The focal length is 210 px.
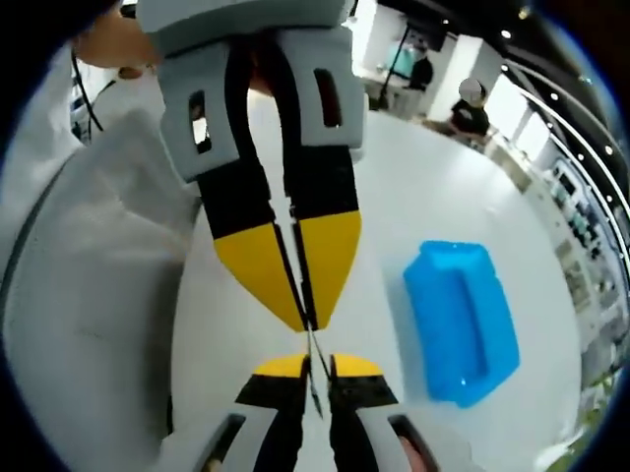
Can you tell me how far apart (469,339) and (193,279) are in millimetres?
323

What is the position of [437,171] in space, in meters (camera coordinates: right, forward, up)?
(0.284, 0.411, 0.187)

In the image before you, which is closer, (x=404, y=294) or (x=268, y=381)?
(x=268, y=381)

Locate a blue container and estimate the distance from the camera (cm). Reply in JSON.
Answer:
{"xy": [462, 319], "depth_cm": 20.6}

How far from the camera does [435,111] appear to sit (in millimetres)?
2787

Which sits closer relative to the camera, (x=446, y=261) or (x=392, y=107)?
(x=446, y=261)

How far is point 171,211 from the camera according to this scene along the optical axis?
214 mm

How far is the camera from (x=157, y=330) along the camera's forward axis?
0.475 ft

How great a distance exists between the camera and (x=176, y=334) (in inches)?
5.83

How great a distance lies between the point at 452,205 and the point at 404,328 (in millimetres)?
288

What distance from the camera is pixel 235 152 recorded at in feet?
0.187

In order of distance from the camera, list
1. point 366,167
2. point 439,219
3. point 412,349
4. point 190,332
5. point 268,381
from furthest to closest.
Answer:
1. point 366,167
2. point 439,219
3. point 412,349
4. point 190,332
5. point 268,381

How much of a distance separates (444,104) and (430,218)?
395.2cm

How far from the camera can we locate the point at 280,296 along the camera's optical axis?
7.3 cm

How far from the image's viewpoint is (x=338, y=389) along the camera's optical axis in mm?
68

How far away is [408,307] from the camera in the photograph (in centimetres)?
20.7

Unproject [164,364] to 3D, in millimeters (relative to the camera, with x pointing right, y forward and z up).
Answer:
(-139, 131, -104)

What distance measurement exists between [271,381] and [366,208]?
0.252m
